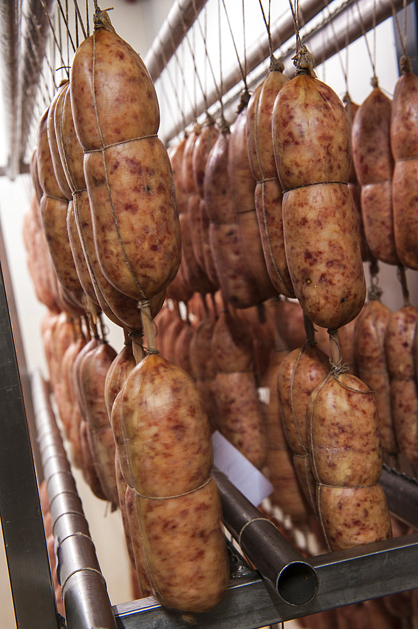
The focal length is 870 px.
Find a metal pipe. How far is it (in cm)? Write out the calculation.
Location: (266, 546)
Edges: (214, 471), (309, 601)
Apparent span = sqrt((309 - 214)**2 + (601 - 471)**2) = 161 px
Physical span ~ 14.2 cm
Distance from the camera = focal length * physical span / apparent span = 870 * 14.2 / 161 = 76.7 cm
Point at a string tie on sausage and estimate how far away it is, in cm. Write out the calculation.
Location: (175, 495)
Edges: (136, 495), (209, 483)
Apparent span = sqrt((209 - 136)**2 + (495 - 483)**2) = 74 px
Physical span ~ 6.3 cm
Distance from the camera = focal length * physical span / apparent span = 870 * 6.3 / 74 = 74.1 cm
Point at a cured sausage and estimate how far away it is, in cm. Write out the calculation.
Location: (125, 165)
Edges: (97, 12), (148, 299)
Apparent span = sqrt((148 - 97)**2 + (299 - 12)**2) = 291 px
Physical span ~ 24.1 cm
Distance from the camera = focal length * physical span / apparent span = 870 * 24.1 / 291 = 72.1 cm
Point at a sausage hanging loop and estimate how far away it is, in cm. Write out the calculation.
Location: (148, 326)
Edges: (143, 299), (154, 353)
Apparent span = sqrt((154 - 143)**2 + (353 - 299)**2) = 55 px
Physical span ~ 4.7 cm
Distance from the camera = focal length * physical span / apparent span = 870 * 4.7 / 55 = 74.3 cm
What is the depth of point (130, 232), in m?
0.722
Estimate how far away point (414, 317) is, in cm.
102.6
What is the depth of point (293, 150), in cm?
76.3
